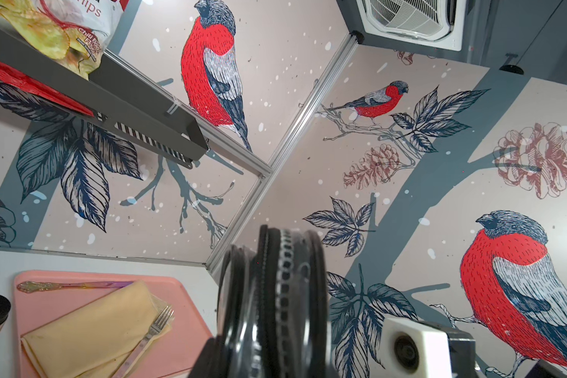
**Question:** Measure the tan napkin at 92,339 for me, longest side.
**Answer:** 23.2cm

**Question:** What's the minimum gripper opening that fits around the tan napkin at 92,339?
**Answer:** 13.1cm

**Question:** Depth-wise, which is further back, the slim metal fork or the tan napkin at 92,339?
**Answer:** the slim metal fork

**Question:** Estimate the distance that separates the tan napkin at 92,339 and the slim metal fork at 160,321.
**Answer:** 14.8cm

